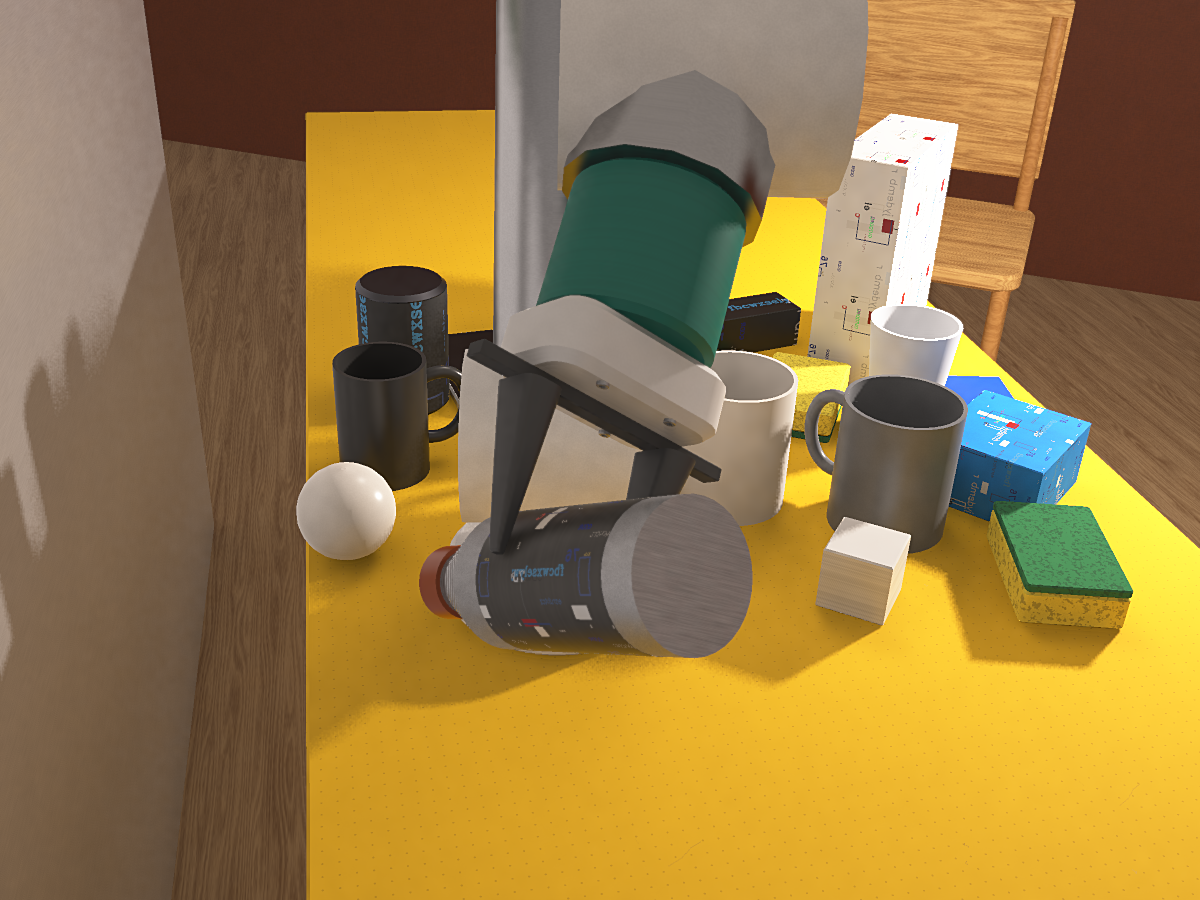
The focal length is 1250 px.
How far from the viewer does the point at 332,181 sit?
1.593m

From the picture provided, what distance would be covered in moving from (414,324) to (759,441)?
0.986ft

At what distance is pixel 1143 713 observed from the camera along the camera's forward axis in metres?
0.753

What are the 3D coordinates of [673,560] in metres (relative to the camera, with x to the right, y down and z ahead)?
(0.023, 0.035, 0.395)

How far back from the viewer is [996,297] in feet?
7.029

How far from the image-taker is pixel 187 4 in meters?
3.979

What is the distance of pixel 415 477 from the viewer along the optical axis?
0.950 meters

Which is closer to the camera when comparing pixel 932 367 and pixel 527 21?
pixel 527 21

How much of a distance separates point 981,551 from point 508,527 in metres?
0.555

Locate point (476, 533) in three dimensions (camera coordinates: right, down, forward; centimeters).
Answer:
(-4.6, 3.1, 46.6)

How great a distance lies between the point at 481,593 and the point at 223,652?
1562 mm

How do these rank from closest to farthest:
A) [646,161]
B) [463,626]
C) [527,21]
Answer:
[646,161] < [527,21] < [463,626]

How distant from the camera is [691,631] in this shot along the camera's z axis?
1.301 feet

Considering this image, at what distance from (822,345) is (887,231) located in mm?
123

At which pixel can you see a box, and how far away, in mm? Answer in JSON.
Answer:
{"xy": [880, 234], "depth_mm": 1057}

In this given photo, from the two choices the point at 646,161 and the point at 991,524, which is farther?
the point at 991,524

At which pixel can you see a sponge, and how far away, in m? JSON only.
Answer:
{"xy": [1058, 565], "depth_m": 0.833}

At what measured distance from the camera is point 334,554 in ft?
2.749

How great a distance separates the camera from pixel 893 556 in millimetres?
808
